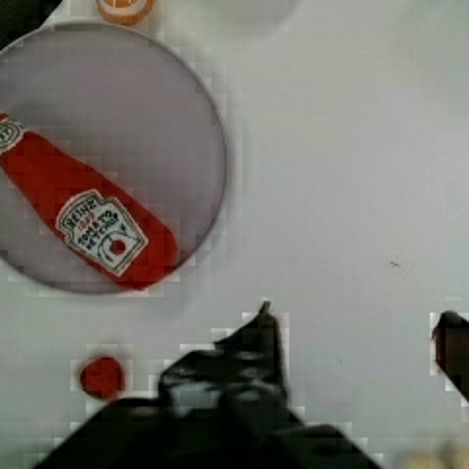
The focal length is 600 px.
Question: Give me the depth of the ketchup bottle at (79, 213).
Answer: approximately 20 inches

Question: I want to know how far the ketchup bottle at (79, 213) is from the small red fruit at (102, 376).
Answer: approximately 6 inches

